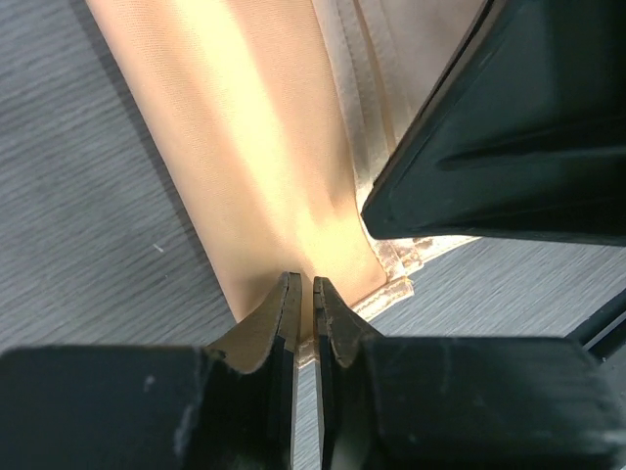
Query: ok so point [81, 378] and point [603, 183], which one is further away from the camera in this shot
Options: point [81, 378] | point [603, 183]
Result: point [603, 183]
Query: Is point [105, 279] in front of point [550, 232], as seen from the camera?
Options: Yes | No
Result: No
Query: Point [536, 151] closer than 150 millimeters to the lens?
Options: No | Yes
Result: Yes
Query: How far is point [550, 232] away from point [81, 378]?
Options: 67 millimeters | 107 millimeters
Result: 107 millimeters
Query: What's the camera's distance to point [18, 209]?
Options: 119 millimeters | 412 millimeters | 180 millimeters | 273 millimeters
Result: 119 millimeters
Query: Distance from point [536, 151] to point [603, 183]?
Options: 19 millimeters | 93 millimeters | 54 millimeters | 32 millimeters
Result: 19 millimeters
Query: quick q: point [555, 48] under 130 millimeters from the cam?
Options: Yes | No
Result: Yes
